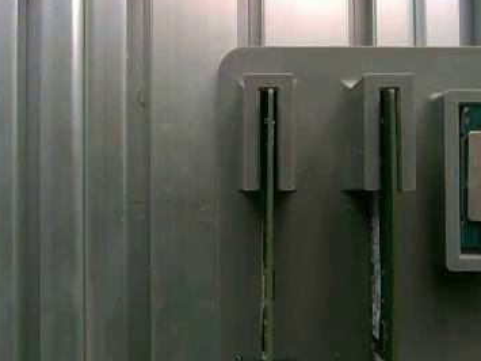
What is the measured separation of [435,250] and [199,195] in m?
0.082

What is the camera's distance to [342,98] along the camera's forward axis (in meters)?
0.183

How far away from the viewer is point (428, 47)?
0.601ft

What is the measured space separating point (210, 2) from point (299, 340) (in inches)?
4.78

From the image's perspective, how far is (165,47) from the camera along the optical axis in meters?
0.189

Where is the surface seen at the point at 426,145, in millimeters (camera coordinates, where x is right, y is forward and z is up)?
(63, 181, 12)

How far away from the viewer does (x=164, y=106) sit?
18.8 cm

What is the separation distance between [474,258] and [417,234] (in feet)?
0.064

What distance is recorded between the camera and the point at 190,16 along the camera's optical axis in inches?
7.45

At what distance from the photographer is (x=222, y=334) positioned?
0.185m

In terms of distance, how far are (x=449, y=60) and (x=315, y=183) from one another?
63 millimetres

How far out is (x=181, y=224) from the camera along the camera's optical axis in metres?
0.187

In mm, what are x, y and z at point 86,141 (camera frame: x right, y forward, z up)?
(-55, 191, 14)

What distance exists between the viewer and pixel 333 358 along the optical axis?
18.0 cm

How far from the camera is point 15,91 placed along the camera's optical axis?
19.1 centimetres

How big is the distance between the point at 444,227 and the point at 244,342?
7.7 cm

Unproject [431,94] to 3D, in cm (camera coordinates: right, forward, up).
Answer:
(6.6, 18.2, 3.0)

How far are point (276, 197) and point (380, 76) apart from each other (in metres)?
0.052
